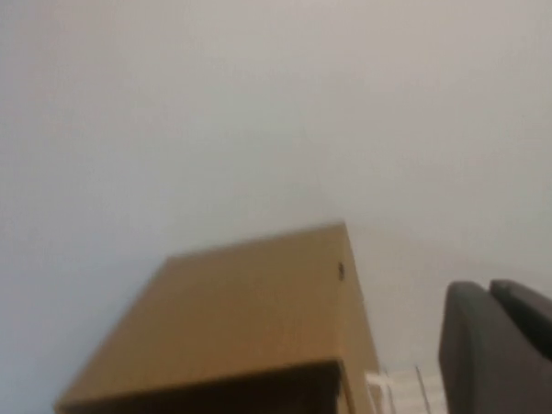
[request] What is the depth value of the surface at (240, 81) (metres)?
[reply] Its depth is about 0.724 m.
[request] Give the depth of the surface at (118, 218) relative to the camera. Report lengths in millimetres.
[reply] About 821 mm.
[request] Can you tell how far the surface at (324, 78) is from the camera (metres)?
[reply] Around 0.710 m.
